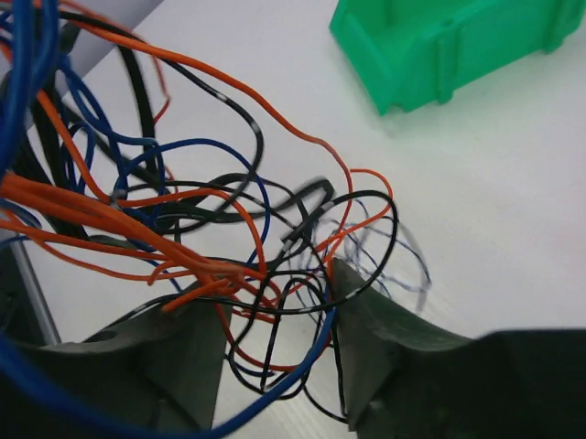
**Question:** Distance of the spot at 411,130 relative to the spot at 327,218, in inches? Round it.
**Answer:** 4

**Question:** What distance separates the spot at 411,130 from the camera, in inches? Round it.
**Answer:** 12

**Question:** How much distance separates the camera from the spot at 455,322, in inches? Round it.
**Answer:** 9

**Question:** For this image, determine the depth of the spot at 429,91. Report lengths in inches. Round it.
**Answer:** 11

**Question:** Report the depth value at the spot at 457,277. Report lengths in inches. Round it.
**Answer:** 10

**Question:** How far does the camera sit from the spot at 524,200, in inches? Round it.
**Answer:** 10

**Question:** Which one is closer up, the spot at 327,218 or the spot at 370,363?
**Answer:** spot at 370,363

